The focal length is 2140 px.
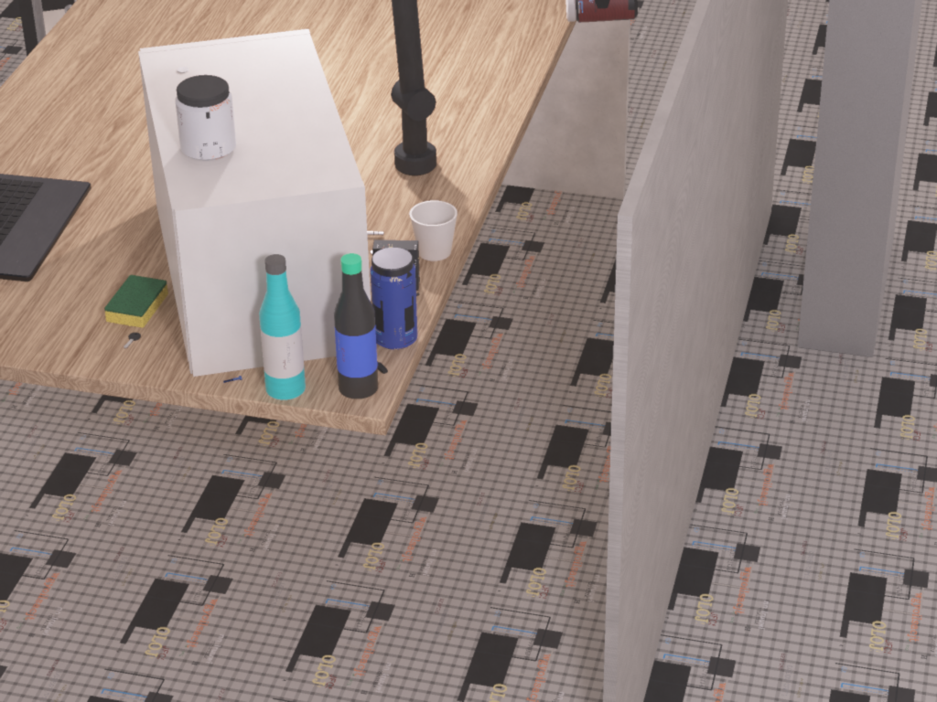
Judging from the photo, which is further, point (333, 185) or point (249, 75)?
point (249, 75)

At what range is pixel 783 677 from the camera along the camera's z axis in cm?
378.5

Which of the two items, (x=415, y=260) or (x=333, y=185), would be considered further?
(x=415, y=260)

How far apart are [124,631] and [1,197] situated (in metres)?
0.833

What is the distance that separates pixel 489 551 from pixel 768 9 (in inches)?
48.33

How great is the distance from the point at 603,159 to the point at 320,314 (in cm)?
193.4

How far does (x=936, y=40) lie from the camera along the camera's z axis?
5.722 meters

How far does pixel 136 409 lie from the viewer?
4.450 m

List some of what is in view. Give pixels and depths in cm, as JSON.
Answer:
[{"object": "sponge", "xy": [136, 301], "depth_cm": 336.6}, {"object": "bottle", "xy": [281, 335], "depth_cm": 312.6}]

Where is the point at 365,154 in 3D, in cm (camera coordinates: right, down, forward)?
(-18.2, -34.6, 377.5)

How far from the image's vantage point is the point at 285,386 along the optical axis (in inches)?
125.24

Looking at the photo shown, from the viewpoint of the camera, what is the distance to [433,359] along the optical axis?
4578 millimetres

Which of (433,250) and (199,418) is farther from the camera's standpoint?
(199,418)

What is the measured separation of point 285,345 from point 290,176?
0.814ft

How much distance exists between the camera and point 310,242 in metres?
3.156

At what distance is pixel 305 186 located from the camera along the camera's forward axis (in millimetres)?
3126

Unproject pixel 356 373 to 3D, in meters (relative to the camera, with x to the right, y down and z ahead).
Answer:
(-0.166, 0.033, 3.166)

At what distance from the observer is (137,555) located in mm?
4078
